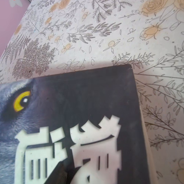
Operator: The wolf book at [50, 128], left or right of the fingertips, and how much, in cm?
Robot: 3.5 cm left
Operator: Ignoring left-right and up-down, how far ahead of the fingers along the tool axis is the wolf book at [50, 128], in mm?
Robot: 26 mm
